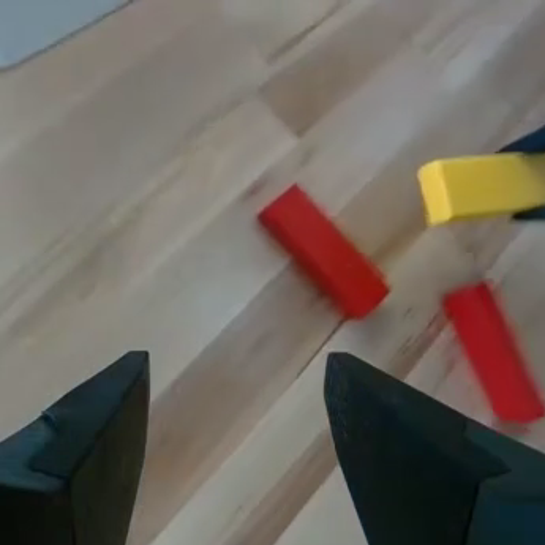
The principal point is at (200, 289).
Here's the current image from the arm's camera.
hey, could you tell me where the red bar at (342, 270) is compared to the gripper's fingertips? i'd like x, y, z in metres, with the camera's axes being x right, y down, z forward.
[0.063, -0.028, 0.153]

